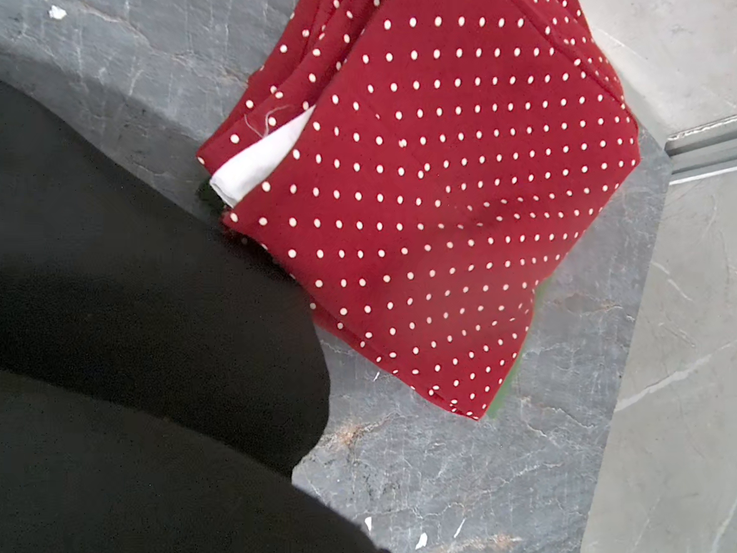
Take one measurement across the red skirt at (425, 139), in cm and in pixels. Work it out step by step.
Real size: about 19.3 cm
Endpoints: (277, 44), (580, 239)
Size in the image = sqrt((580 - 277)^2 + (239 - 44)^2) = 360 px
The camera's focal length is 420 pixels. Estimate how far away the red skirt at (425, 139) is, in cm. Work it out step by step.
Depth = focal length * real size / size in the image = 420 * 19.3 / 360 = 22.5 cm
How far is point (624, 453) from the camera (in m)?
0.426
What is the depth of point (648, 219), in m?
0.403
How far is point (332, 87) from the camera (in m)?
0.179
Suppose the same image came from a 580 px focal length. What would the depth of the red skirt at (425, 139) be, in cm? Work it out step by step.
Depth = focal length * real size / size in the image = 580 * 19.3 / 360 = 31.1 cm
